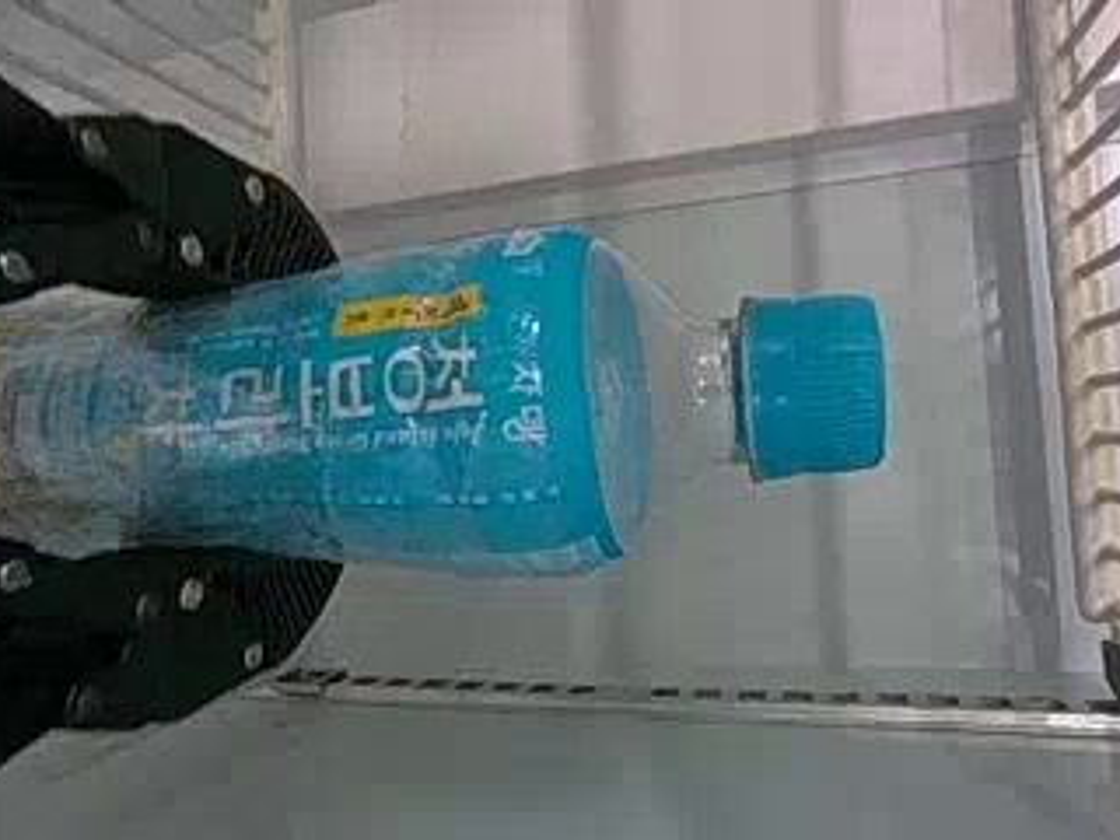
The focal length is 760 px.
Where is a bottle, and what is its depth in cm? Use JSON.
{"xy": [442, 407], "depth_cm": 11.9}
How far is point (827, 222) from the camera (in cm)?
26.6
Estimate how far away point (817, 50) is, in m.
0.262
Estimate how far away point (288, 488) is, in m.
0.134
